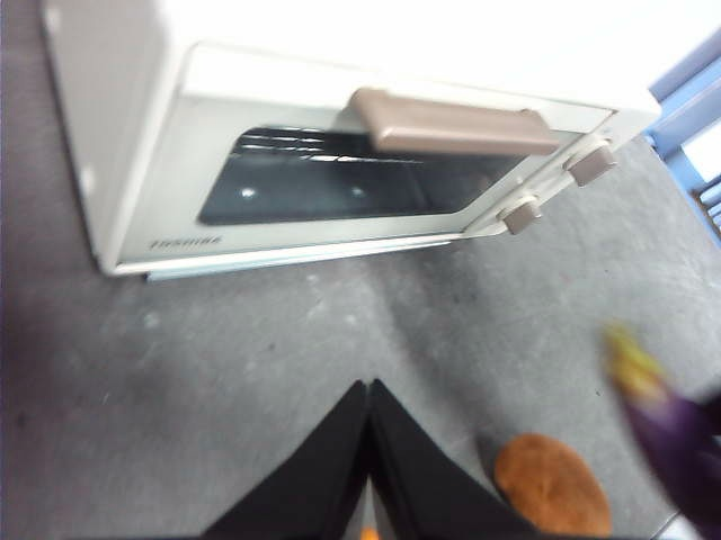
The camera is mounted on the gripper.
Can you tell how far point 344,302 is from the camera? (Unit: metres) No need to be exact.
0.41 metres

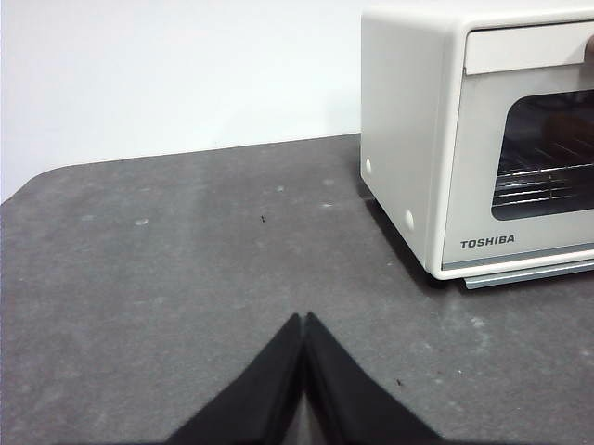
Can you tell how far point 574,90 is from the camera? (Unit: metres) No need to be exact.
0.26 metres

